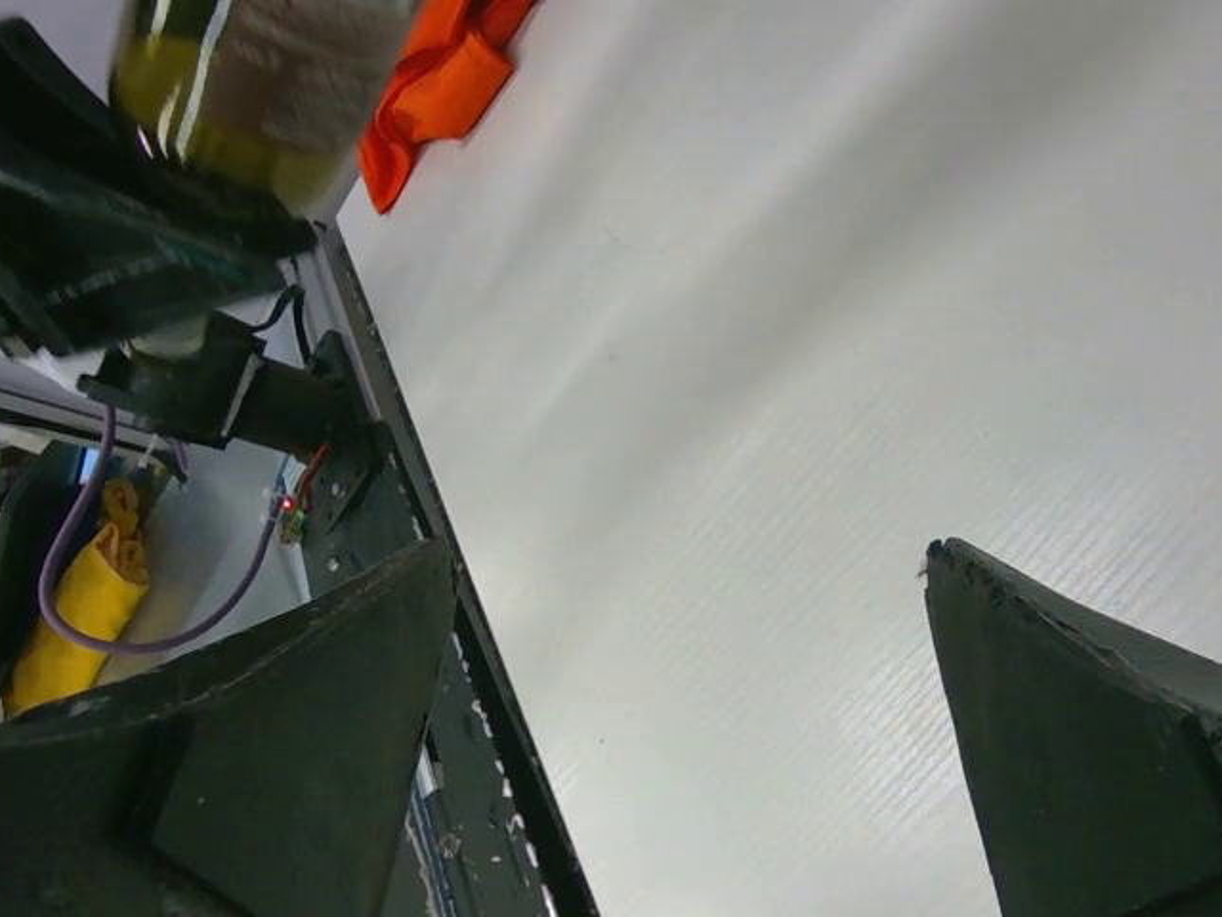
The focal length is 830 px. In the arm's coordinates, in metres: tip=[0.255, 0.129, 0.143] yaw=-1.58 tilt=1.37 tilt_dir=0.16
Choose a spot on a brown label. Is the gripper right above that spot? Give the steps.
Brown label: pixel (304, 52)
Going straight down, the gripper lands at: (989, 661)
Error right in the image ≈ -0.109 m
Error up in the image ≈ 0.167 m
Image right, in the arm's axes = (cos(yaw), sin(yaw)) = (cos(-1.58), sin(-1.58)) = (-0.009, -1.000)
Image up, in the arm's axes = (-sin(yaw), cos(yaw)) = (1.000, -0.009)
Move = error right × image right + error up × image up = -0.109 × (-0.009, -1.000) + 0.167 × (1.000, -0.009) = (0.168, 0.107) m
Goal = tip + move = (0.255, 0.129) + (0.168, 0.107) = (0.423, 0.236) m
Distance to move = √(0.168² + 0.107²) = 0.199 m
Lined up (within 0.02 m)? 0.199 ≥ 0.02, so no
